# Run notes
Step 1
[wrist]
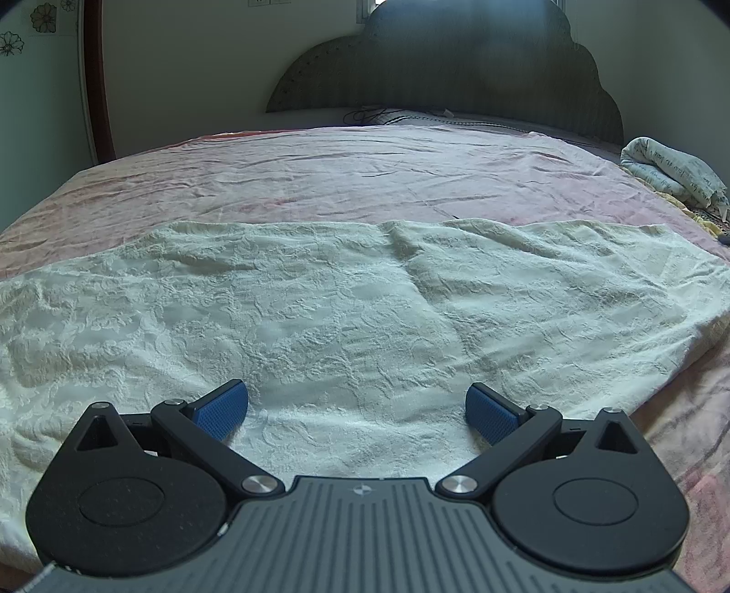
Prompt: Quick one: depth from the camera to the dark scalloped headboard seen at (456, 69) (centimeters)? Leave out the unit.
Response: 116.7

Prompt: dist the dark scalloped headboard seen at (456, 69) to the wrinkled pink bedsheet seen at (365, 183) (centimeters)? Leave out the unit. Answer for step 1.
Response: 128.1

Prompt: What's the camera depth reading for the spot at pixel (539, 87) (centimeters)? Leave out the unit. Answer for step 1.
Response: 126.0

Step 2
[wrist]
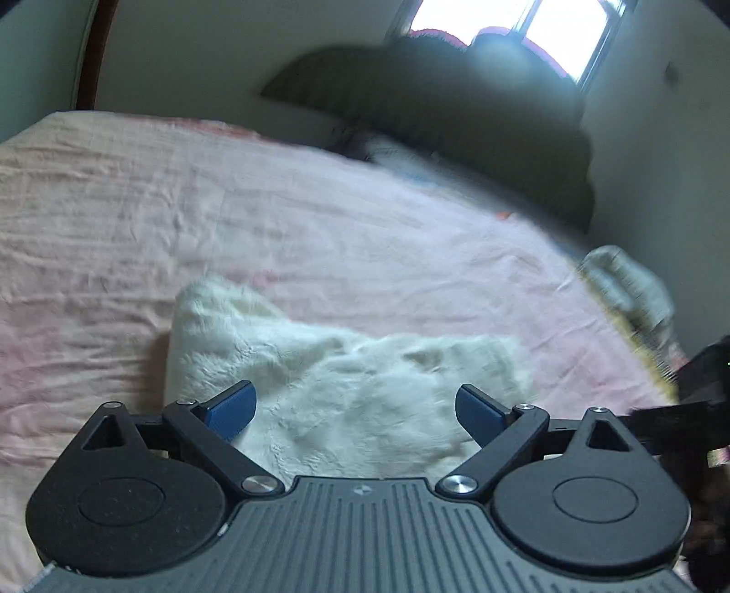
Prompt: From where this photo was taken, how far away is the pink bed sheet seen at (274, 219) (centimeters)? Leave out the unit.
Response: 36.6

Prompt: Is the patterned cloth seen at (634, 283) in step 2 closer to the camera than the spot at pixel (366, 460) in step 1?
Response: No

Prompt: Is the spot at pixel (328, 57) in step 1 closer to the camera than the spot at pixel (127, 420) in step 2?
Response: No

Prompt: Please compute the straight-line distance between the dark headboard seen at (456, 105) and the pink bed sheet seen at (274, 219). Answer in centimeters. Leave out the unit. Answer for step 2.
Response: 125.8

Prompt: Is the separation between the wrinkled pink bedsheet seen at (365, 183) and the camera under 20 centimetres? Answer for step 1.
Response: No

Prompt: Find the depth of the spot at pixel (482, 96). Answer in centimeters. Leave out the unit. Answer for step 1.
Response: 126.1

